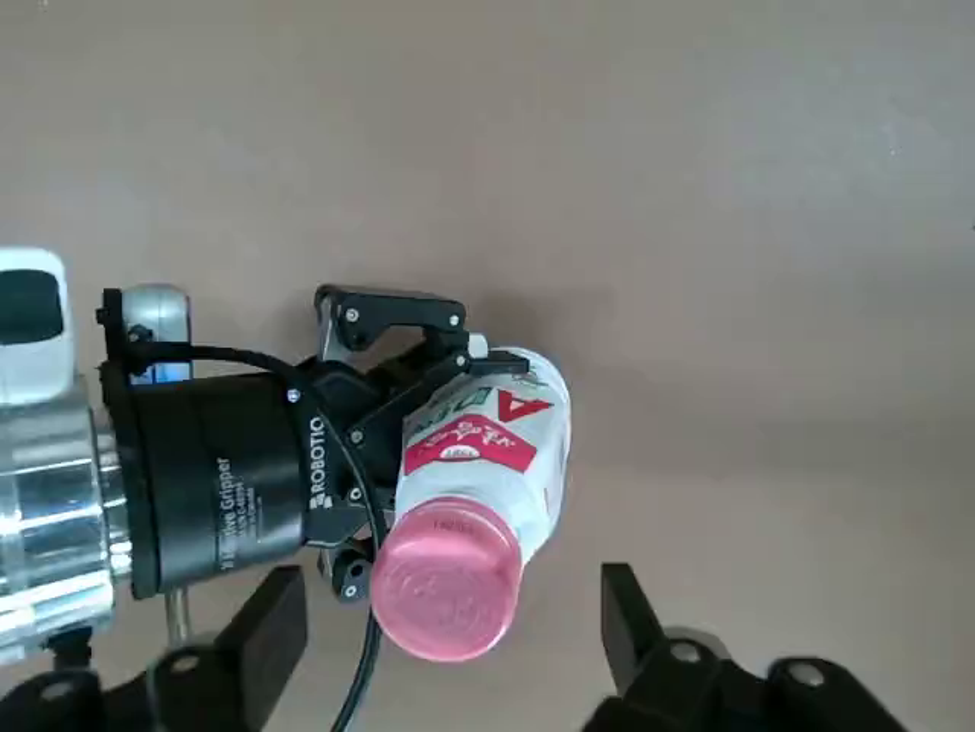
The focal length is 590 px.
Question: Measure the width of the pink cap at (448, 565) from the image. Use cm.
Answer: approximately 4 cm

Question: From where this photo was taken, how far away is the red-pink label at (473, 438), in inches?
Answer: approximately 8 in

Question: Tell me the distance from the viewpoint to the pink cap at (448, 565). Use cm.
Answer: approximately 16 cm

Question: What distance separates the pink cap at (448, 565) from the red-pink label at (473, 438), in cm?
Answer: approximately 6 cm

